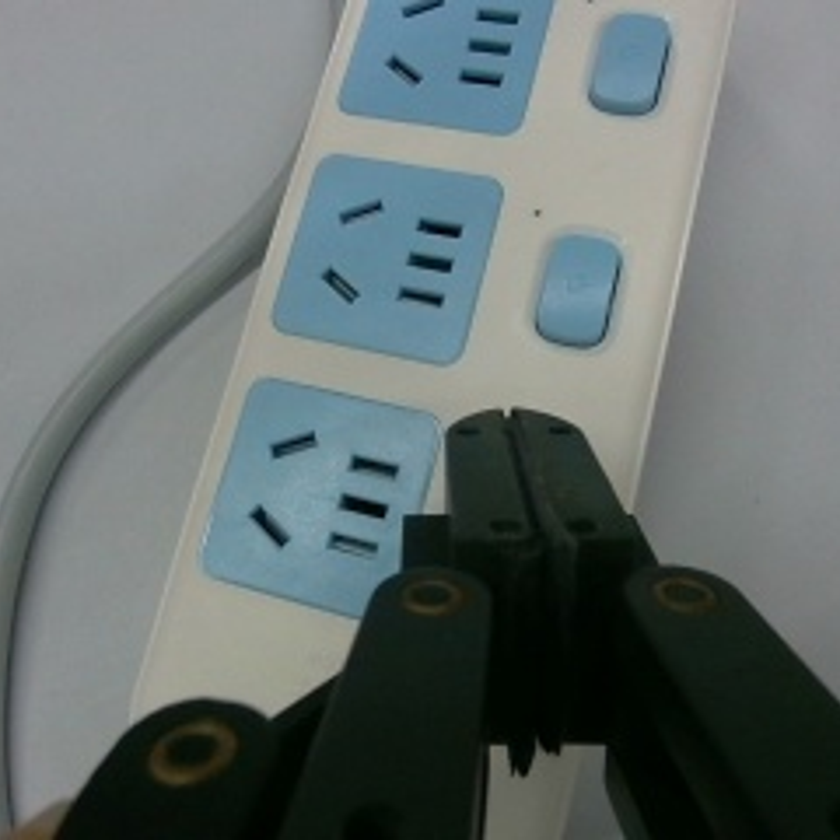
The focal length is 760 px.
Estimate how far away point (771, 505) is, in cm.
14.0
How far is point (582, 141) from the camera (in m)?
0.128
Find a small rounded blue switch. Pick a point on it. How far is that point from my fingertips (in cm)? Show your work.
Where the fingertips would meet: at (512, 471), depth ≈ 11.4 cm
Small rounded blue switch: at (575, 292), depth ≈ 12.2 cm
Forward = object depth - fingertip depth = 12.2 - 11.4 = 0.8 cm
Right of the fingertips ≈ 1.1 cm
Down from the fingertips ≈ -2.8 cm
Distance = sqrt(forward^2 + right^2 + down^2) = sqrt(0.8^2 + 1.1^2 + (-2.8)^2) = 3.1 cm
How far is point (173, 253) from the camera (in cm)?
17.1
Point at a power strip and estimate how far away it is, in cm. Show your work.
Pixel: (442, 330)
Edges: (255, 305), (648, 421)
Size in pixels = sqrt((648 - 255)^2 + (421 - 305)^2) = 410 px
Physical size ≈ 6.9 cm
Distance = focal length * physical size / size in pixels = 760 * 6.9 / 410 = 12.8 cm
